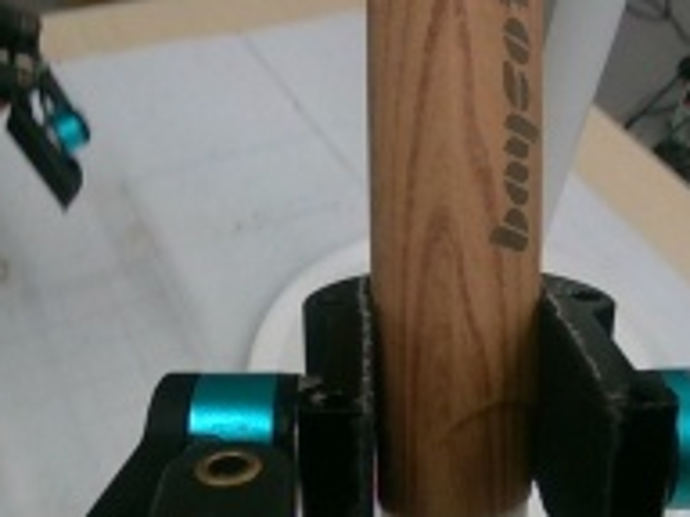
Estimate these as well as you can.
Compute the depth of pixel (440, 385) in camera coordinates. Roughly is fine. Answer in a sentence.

The camera sees pixel (440, 385) at a depth of 0.09 metres.

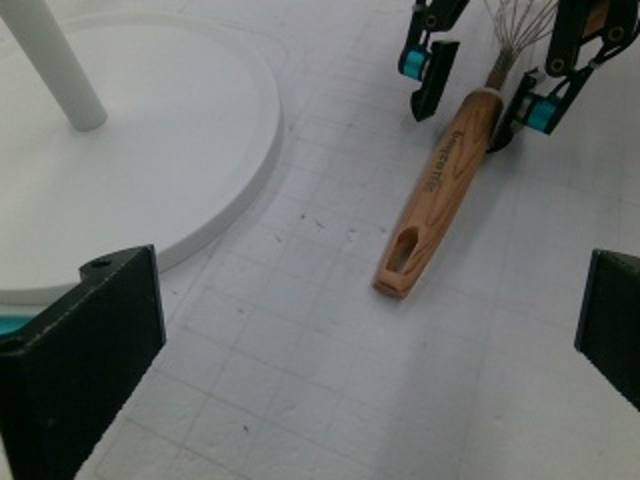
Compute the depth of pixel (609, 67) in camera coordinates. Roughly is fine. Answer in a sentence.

The camera sees pixel (609, 67) at a depth of 0.27 metres.

